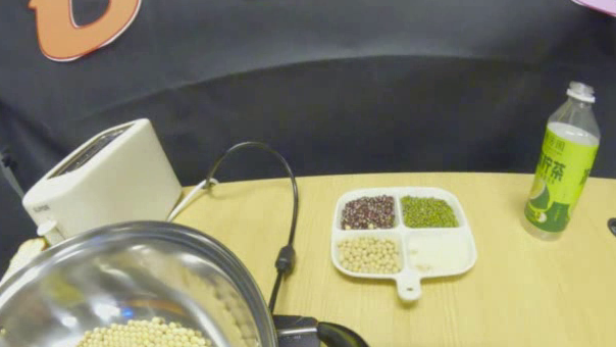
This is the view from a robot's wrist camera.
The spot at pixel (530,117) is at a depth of 517 mm.
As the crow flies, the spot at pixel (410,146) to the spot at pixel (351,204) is 238 mm.
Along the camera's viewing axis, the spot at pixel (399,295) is 272 mm out.
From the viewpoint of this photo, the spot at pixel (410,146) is 585 mm away.
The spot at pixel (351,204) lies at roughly 418 mm from the camera.
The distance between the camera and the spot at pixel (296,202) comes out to 448 mm.
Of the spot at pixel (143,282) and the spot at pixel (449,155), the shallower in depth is the spot at pixel (143,282).
